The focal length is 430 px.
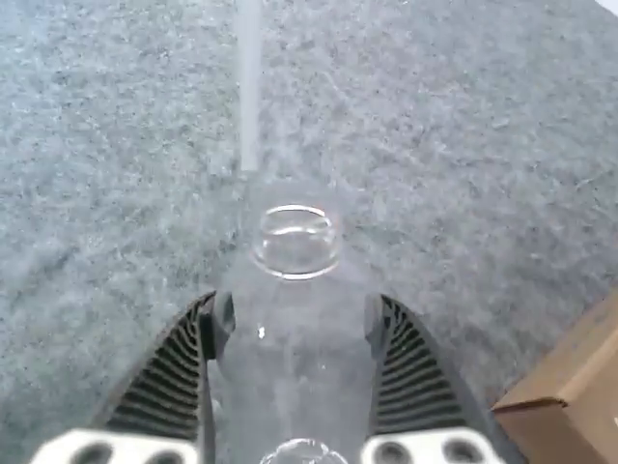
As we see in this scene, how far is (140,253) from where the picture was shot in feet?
0.708

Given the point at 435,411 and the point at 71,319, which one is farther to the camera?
the point at 71,319

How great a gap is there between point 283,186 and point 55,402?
14.5 cm

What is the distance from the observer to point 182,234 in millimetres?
222

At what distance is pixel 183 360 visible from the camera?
9.9 cm

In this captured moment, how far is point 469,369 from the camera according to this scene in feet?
0.672

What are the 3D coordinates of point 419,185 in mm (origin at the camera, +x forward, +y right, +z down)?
(249, 58, -27)

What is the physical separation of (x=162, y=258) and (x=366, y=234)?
0.104 m

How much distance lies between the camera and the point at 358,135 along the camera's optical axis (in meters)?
0.260

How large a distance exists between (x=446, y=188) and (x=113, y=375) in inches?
7.64

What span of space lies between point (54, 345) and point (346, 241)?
14.4 cm

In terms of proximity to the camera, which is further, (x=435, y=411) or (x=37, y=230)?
(x=37, y=230)

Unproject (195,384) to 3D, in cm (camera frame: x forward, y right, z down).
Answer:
(9.3, -2.6, 3.2)

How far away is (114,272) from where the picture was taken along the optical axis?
211 mm

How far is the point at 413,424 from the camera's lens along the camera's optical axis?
0.086m

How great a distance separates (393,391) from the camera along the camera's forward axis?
95 millimetres

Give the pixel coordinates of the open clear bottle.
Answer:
[295, 245]
